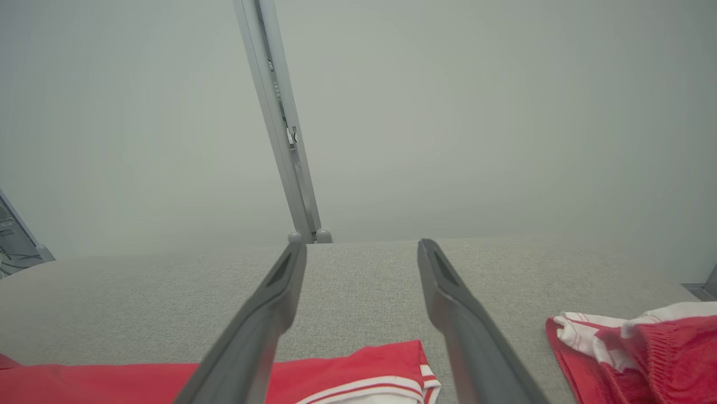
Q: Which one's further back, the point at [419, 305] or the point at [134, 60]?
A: point at [134, 60]
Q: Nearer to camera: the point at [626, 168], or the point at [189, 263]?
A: point at [189, 263]
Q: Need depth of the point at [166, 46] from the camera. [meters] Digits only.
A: 0.571
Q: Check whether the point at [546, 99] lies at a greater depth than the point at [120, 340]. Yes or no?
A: yes
